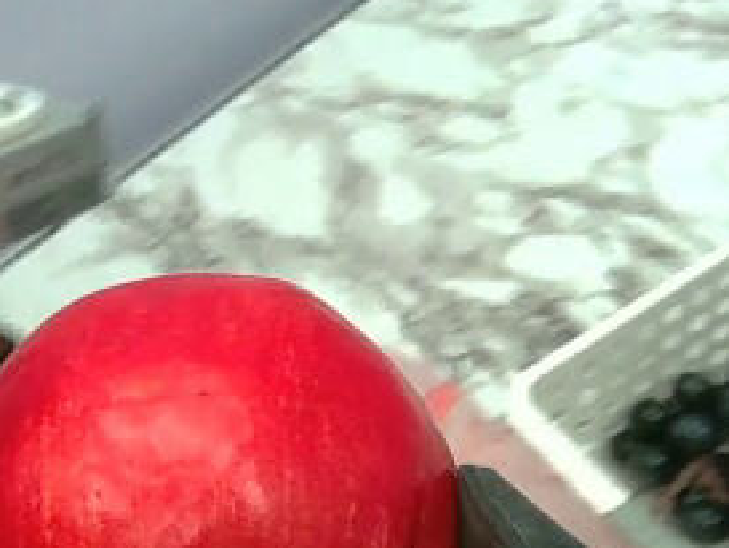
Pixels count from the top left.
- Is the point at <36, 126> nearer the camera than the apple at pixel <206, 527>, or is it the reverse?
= apple at pixel <206, 527>
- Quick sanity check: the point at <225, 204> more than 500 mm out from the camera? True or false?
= true
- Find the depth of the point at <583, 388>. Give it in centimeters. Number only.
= 42.0
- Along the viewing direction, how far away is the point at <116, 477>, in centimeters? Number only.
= 11.4
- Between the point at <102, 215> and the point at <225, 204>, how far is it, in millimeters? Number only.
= 79
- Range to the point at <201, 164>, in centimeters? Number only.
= 66.7
